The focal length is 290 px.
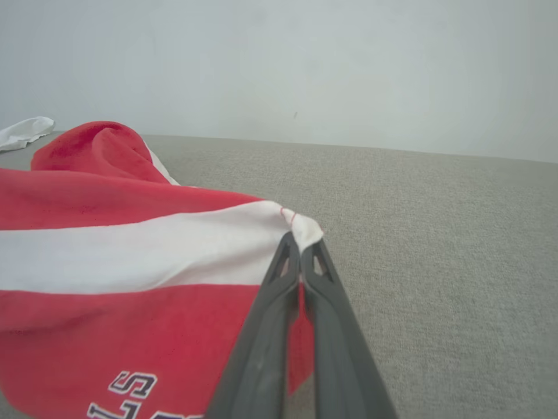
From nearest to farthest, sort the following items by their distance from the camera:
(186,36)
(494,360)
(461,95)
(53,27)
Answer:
(494,360) < (461,95) < (186,36) < (53,27)

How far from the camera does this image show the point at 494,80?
0.427 metres

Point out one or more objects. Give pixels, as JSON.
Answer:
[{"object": "garment", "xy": [85, 249]}]

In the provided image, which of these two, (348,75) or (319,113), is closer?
(348,75)

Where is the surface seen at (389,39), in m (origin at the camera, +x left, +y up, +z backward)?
(-0.180, 0.278, -0.441)

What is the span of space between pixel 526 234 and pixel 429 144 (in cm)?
33.3

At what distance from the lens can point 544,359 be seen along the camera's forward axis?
14.3 cm

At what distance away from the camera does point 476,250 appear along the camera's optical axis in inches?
8.22

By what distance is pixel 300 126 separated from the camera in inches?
22.17

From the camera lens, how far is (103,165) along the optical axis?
24.8 centimetres

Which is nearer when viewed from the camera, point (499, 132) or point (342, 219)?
point (342, 219)

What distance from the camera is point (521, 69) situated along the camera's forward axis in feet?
1.336

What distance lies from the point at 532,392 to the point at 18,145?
2.058 feet

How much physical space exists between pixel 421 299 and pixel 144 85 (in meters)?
0.641

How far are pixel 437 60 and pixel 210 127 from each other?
447 mm

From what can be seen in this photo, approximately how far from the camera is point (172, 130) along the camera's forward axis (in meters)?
0.645

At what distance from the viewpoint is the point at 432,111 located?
48.0 centimetres

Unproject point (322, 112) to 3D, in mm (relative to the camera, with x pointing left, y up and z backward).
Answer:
(-84, 185, -535)
